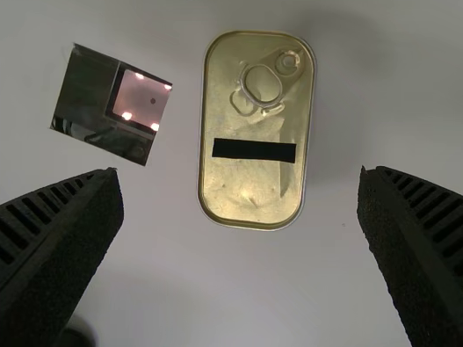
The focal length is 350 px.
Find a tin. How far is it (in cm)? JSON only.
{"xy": [255, 181], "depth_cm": 17.9}
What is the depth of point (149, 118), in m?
0.229
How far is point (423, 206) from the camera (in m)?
0.089
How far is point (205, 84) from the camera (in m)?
0.173
